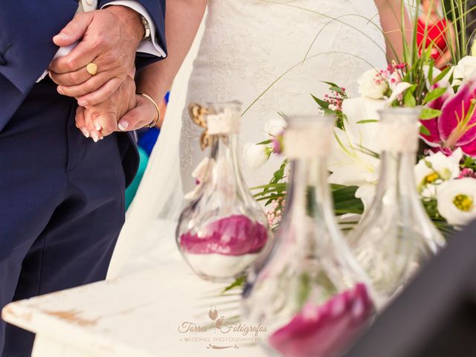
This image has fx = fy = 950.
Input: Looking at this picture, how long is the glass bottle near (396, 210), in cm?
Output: 19.1 cm
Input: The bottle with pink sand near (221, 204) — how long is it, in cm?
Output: 19.4 cm
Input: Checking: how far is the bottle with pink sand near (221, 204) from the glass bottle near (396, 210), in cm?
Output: 20.6 cm
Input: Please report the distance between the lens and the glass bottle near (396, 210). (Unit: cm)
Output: 93.1 cm
